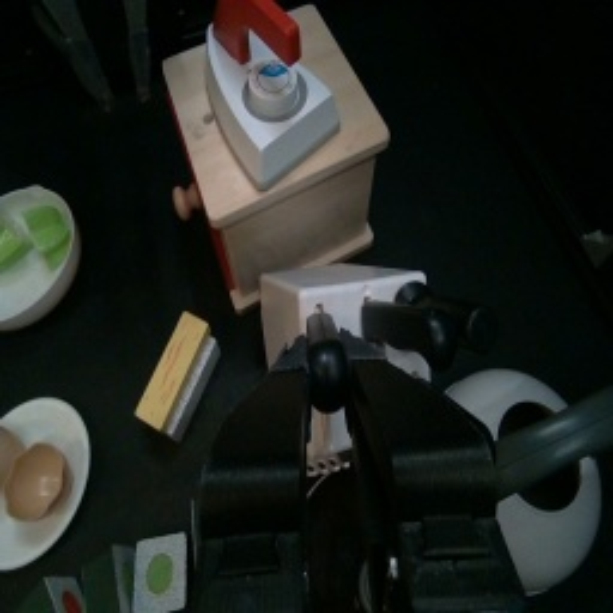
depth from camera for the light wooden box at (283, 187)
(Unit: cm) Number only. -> 26.8
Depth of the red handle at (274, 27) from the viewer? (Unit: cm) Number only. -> 22.6
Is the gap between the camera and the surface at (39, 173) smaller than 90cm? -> Yep.
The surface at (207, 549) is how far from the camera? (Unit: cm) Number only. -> 7.2
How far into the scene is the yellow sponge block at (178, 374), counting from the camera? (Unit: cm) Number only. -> 30.3
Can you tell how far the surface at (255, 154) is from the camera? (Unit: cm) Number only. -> 25.4
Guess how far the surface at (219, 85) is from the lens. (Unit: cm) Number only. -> 27.1
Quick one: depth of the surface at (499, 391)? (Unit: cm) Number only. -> 25.4
